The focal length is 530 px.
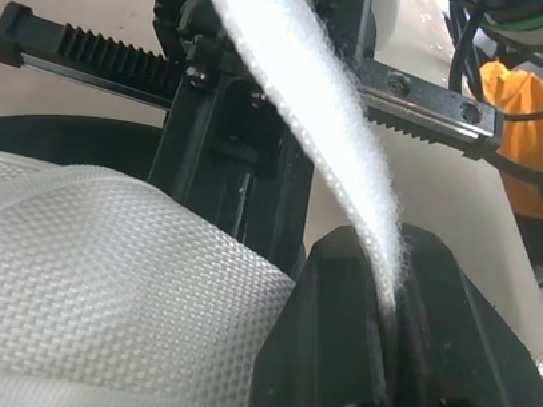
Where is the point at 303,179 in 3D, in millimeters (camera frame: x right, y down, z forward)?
(7, -5, 116)

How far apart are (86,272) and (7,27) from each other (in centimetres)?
7.5

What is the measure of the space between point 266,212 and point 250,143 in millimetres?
15

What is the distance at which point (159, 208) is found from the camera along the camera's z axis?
8.7 cm

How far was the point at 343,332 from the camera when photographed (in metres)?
0.060

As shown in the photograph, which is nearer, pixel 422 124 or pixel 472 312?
pixel 472 312

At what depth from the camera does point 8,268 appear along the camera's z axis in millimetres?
76

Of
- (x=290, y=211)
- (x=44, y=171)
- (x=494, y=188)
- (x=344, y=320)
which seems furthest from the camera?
(x=494, y=188)

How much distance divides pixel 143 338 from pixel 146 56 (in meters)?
0.075

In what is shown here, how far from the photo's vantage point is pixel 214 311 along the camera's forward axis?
0.081m

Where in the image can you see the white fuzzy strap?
(295, 74)

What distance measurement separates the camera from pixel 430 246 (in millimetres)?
72

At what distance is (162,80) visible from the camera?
12.7 centimetres

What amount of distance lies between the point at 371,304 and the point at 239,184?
51 millimetres

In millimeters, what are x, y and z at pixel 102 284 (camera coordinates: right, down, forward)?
(-24, 12, 77)

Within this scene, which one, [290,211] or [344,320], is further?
[290,211]

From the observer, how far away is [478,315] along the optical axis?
62 millimetres

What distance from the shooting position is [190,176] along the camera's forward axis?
105mm
